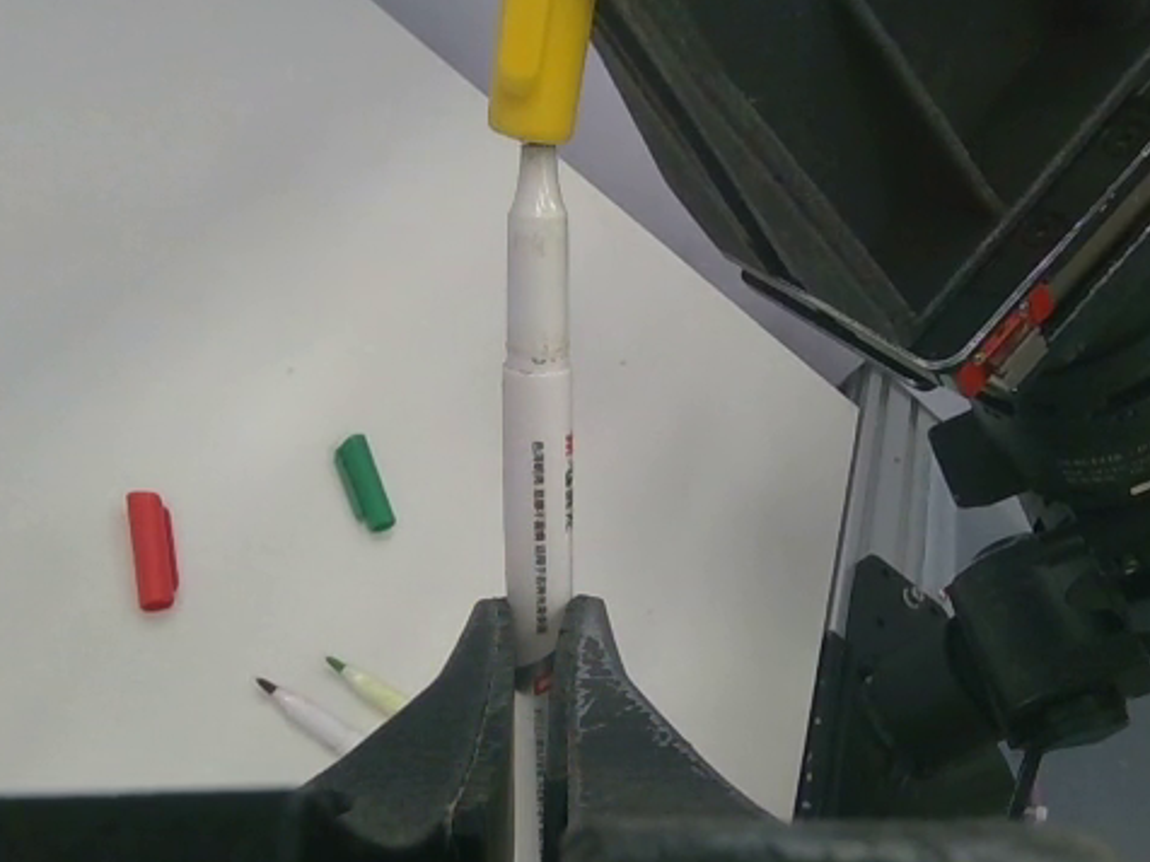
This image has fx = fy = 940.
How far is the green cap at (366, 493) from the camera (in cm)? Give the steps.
True size ~ 4.2 cm
Endpoints: (347, 439), (380, 533)
Apparent size = sqrt((380 - 347)**2 + (533 - 439)**2) = 100 px
Depth = focal length * true size / apparent size = 940 * 4.2 / 100 = 39.5 cm
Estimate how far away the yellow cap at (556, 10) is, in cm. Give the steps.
True size ~ 1.1 cm
Endpoints: (500, 5), (592, 14)
Apparent size = sqrt((592 - 500)**2 + (14 - 5)**2) = 92 px
Depth = focal length * true size / apparent size = 940 * 1.1 / 92 = 11.2 cm
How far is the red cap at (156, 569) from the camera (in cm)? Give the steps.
True size ~ 4.3 cm
Endpoints: (147, 492), (161, 612)
Apparent size = sqrt((161 - 147)**2 + (612 - 492)**2) = 121 px
Depth = focal length * true size / apparent size = 940 * 4.3 / 121 = 33.4 cm
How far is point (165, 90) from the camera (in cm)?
44.9
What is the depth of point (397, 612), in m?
0.37
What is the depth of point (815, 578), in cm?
53.9
